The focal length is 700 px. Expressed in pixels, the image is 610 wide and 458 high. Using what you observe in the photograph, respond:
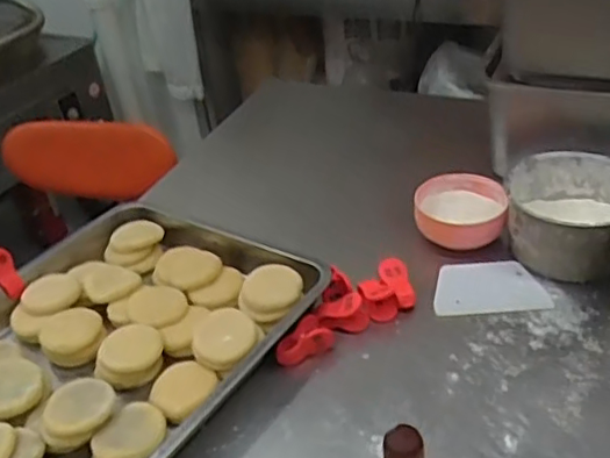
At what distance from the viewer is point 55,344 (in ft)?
2.435

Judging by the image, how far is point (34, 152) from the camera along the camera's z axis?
1151mm

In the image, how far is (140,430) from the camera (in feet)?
2.040

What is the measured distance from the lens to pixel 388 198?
3.336ft

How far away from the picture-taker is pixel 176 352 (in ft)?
2.396

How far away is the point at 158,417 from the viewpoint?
2.096 feet

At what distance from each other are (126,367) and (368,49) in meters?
1.491

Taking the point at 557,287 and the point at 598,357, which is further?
the point at 557,287

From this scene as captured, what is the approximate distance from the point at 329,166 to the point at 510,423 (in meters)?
0.562

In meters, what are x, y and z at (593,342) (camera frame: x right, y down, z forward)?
(0.292, 0.115, 0.699)

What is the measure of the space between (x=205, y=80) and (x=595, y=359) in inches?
60.67

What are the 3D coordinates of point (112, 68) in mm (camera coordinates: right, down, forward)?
(-556, -465, 2020)

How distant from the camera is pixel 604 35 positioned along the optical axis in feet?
2.920

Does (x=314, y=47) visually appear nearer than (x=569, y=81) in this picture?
No

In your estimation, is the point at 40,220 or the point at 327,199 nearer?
the point at 327,199

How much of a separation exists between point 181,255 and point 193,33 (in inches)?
47.15

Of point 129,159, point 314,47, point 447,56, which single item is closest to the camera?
point 129,159

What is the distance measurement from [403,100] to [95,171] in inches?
20.81

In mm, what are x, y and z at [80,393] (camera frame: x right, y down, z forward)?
(-208, 153, 650)

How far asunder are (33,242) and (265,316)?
171.0cm

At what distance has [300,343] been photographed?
0.711 meters

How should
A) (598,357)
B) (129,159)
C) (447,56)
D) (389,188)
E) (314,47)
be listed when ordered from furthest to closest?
1. (314,47)
2. (447,56)
3. (129,159)
4. (389,188)
5. (598,357)

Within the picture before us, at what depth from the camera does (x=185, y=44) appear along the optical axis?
74.80 inches
